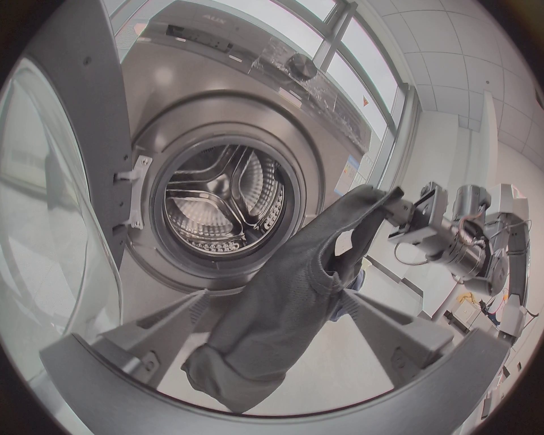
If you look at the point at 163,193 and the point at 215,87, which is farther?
the point at 163,193

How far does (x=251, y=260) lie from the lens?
0.378m

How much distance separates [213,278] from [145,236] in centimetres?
18.0

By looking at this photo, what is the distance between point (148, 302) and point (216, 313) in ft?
0.648

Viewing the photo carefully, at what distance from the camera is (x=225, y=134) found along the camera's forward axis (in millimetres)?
219

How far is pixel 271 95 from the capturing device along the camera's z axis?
21.4 cm

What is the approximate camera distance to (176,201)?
0.484m

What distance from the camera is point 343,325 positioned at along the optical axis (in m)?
0.677

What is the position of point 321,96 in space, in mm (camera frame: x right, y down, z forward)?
(102, -250, 241)

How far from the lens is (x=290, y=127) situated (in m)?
0.262

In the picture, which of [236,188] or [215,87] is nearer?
[215,87]

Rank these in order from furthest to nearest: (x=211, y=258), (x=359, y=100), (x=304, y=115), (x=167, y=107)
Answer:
(x=359, y=100), (x=211, y=258), (x=304, y=115), (x=167, y=107)

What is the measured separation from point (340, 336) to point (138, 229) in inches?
37.06

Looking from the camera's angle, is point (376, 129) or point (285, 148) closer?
point (285, 148)

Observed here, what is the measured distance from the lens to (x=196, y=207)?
1.716ft

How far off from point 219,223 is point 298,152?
0.439m

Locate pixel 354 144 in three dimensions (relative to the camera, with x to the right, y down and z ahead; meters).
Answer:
(0.221, -0.194, 0.335)

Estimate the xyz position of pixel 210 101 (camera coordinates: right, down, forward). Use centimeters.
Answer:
(-9.8, -18.6, 18.9)

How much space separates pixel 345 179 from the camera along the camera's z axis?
379mm

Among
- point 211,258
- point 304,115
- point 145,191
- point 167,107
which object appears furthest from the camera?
point 211,258

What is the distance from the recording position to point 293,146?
0.286m

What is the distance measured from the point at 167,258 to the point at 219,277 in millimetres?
130

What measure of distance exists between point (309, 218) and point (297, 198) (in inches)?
3.16
